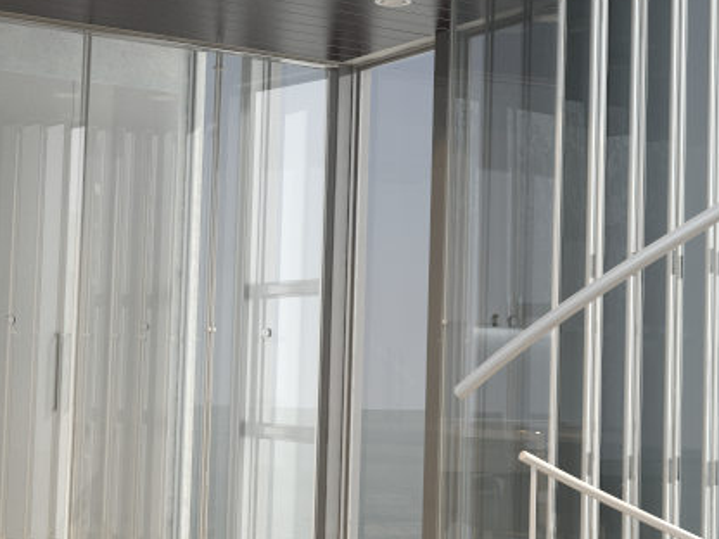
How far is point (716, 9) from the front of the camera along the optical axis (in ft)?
17.7

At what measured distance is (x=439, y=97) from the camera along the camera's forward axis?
7.03m

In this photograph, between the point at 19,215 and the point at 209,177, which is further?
the point at 209,177

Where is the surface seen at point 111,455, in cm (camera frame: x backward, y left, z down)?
(-700, 114, 86)

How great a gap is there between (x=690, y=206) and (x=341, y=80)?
2.77 m

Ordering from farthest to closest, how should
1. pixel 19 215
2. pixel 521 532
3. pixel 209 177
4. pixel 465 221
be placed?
pixel 209 177, pixel 19 215, pixel 465 221, pixel 521 532

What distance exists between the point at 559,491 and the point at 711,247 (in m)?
0.99

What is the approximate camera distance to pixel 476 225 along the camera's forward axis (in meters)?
5.35

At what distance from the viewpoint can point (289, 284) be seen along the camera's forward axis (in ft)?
24.8

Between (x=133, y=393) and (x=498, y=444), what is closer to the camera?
(x=498, y=444)

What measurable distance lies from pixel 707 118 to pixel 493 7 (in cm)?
82

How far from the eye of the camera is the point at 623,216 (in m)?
5.15

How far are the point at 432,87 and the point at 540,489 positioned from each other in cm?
282

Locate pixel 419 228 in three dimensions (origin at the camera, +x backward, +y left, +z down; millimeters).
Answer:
(-7301, -276, -192)

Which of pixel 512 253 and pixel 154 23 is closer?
pixel 512 253

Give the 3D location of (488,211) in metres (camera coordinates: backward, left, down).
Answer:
(-5.29, -0.43, -0.20)

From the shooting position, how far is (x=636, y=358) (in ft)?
16.8

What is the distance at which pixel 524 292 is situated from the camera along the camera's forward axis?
16.7ft

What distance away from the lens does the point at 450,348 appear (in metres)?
5.45

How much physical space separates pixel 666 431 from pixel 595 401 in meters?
0.33

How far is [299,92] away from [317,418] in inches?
64.2

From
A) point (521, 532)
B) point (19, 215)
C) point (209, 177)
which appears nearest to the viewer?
point (521, 532)

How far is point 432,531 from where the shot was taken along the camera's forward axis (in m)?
6.87
